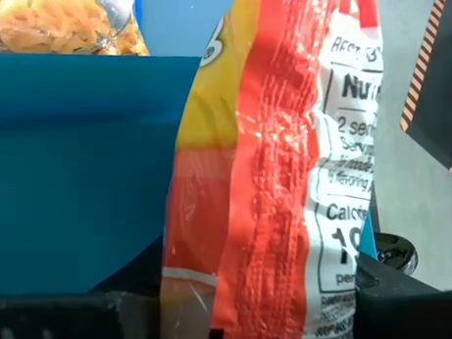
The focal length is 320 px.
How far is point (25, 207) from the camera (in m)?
0.138
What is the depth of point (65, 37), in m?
0.123
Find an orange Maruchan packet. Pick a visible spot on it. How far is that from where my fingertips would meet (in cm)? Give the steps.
Where the fingertips would meet: pixel (249, 230), depth ≈ 10.9 cm
Orange Maruchan packet: pixel (275, 160), depth ≈ 5.6 cm
Forward = object depth − fingertip depth = 5.6 − 10.9 = -5.3 cm
Right of the fingertips ≈ -0.1 cm
Down from the fingertips ≈ -2.1 cm
Total distance = √(forward² + right² + down²) = √((-5.3)² + (-0.1)² + (-2.1)²) = 5.7 cm
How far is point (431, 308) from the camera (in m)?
0.041
